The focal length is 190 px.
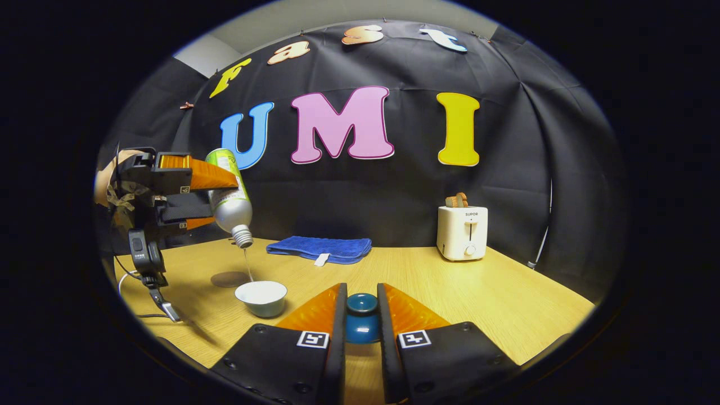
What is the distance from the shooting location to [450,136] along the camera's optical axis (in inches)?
19.89

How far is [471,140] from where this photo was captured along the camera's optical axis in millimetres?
488

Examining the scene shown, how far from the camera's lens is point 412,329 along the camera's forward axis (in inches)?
2.83

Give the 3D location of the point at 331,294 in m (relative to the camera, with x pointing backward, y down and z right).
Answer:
(-0.122, 0.075, -0.023)

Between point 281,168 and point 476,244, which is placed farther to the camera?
point 281,168

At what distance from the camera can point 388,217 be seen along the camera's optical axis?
0.639m

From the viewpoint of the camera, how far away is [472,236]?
383 mm

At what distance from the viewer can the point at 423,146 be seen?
55.0cm

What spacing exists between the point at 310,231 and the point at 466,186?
2.038ft

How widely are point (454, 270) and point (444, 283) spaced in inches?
3.01

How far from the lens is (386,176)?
608mm

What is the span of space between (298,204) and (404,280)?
1.699 feet

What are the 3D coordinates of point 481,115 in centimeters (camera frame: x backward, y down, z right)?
(-45.7, -37.4, 43.3)

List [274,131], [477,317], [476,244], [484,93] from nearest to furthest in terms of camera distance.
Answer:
[477,317], [476,244], [484,93], [274,131]

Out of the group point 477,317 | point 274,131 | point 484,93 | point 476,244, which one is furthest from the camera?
point 274,131

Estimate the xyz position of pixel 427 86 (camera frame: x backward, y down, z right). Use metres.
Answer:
(-0.490, -0.503, 0.244)

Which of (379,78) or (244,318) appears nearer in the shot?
(244,318)

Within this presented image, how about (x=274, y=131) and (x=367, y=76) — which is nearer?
(x=367, y=76)

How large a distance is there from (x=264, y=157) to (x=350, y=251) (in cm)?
57.4

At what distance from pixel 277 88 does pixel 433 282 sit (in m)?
1.029

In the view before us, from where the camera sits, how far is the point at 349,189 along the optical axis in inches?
25.33

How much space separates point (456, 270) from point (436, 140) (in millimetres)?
462

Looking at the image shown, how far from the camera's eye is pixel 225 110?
2.189ft
